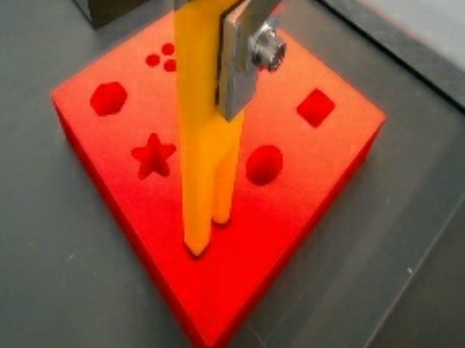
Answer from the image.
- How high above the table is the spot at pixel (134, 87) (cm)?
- 4.9 cm
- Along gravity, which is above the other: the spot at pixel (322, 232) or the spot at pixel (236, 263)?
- the spot at pixel (236, 263)
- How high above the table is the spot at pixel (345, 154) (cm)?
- 4.9 cm
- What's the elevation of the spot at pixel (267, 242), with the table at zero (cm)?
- 4.9 cm
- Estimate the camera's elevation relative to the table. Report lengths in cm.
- 26.9 cm
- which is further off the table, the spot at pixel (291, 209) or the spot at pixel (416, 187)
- the spot at pixel (291, 209)
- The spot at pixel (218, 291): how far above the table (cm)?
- 4.9 cm
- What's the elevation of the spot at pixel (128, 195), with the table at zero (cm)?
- 4.9 cm
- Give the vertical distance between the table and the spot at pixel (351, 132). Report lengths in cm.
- 4.9 cm
